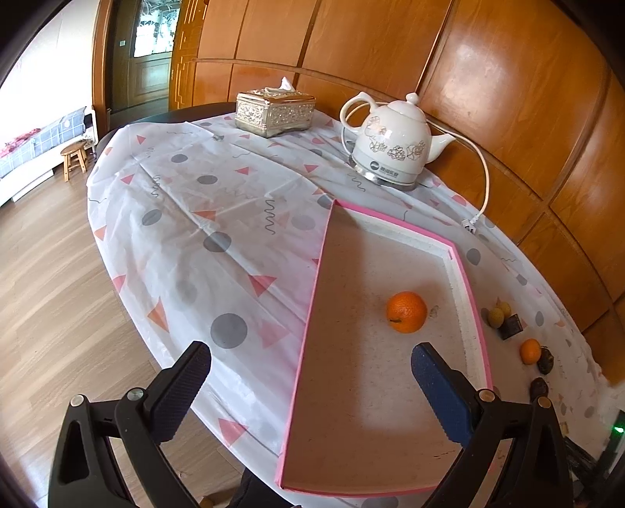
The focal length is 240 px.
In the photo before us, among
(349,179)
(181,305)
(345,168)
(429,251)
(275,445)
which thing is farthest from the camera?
(345,168)

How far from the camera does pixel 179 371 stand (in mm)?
77

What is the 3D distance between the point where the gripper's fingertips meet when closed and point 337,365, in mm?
69

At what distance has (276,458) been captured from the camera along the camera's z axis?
141 millimetres

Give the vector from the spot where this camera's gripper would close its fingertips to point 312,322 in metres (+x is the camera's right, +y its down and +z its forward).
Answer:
(0.002, 0.008, 0.072)

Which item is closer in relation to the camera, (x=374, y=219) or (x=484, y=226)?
(x=374, y=219)

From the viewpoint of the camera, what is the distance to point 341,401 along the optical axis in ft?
0.537

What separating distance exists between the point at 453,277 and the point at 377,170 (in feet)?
0.813

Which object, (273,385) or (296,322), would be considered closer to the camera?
(273,385)

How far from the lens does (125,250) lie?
21.6cm

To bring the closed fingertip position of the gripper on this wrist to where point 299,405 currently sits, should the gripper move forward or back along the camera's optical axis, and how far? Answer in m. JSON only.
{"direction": "forward", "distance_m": 0.025}

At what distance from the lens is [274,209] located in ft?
0.980

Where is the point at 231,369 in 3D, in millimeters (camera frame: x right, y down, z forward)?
(-61, 75, 168)

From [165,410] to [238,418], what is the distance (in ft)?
0.383

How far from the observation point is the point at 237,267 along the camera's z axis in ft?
0.733

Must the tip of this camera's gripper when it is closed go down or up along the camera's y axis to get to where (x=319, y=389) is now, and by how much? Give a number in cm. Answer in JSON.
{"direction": "down", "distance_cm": 5.4}

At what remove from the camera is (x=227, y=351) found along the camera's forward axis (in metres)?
0.174

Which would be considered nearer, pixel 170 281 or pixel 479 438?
pixel 479 438

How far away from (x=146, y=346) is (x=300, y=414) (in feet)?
0.514

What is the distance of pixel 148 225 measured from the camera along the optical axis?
231 mm

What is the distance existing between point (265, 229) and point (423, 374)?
0.225m

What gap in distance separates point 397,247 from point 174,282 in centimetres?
26.6

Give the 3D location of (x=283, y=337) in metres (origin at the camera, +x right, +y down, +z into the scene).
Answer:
(-0.023, 0.053, 0.190)

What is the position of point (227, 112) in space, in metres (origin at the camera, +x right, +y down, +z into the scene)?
(-0.244, -0.468, 0.558)

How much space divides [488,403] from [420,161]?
44.5 cm

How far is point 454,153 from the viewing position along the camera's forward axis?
42.6 cm

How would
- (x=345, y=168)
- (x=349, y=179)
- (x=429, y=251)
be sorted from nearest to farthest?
(x=429, y=251), (x=349, y=179), (x=345, y=168)
